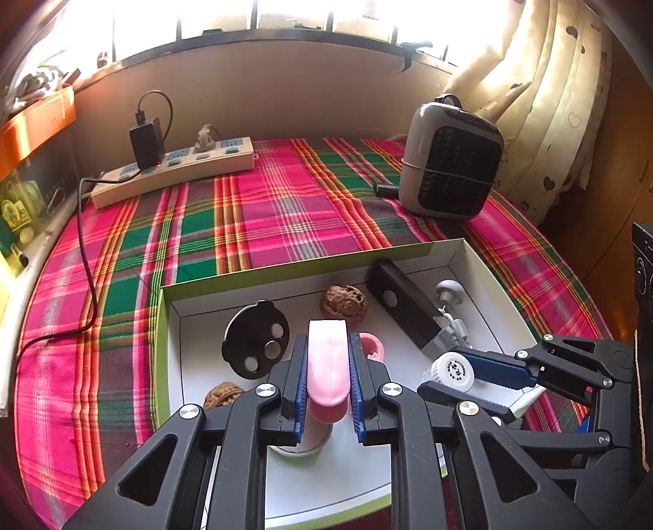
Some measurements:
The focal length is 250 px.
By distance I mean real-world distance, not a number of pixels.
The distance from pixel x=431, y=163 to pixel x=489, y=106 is 0.362 metres.
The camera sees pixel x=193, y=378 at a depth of 0.134 metres.
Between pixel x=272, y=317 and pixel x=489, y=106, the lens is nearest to pixel x=272, y=317.
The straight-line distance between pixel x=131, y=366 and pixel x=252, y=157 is 0.286 metres.
